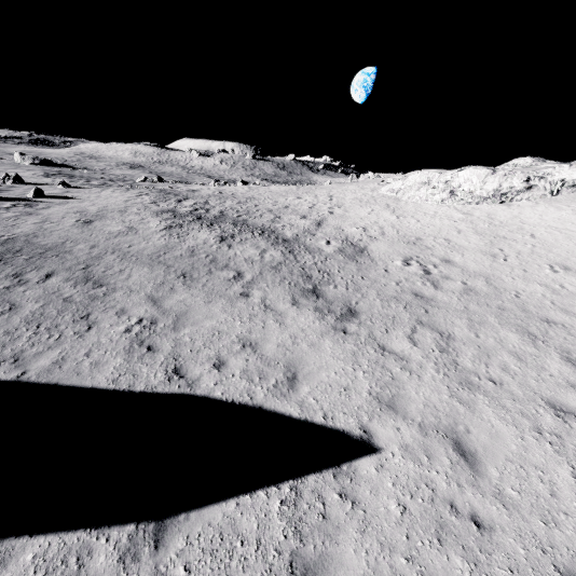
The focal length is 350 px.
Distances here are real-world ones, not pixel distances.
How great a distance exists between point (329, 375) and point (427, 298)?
20.4 feet

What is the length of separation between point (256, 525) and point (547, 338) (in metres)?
10.2

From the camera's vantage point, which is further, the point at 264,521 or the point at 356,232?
the point at 356,232

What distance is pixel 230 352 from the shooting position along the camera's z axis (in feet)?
31.8

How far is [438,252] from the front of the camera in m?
17.3

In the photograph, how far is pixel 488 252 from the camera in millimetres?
16839

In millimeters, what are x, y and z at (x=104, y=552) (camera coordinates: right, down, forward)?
(-2752, 3958, 5121)

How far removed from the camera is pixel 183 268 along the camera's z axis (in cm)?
1449

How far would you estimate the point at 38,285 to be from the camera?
11889 mm

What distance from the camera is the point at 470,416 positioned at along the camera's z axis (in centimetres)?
802

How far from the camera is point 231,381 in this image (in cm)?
866

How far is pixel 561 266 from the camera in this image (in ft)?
48.9

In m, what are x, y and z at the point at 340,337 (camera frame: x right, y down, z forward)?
(1.61, 1.52, 10.72)

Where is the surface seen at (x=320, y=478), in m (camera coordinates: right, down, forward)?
(0.61, 3.57, 6.49)

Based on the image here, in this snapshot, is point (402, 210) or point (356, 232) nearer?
point (356, 232)

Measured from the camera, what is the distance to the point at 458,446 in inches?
287

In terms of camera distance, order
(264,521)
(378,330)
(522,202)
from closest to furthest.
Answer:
(264,521) < (378,330) < (522,202)

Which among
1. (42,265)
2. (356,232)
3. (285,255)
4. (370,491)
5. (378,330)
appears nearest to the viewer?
(370,491)

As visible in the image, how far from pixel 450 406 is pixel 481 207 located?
19.9 metres

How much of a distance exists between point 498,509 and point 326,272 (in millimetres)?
10315

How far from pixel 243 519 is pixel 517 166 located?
4748 cm

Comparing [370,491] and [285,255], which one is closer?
[370,491]

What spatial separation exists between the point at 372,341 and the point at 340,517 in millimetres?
5489
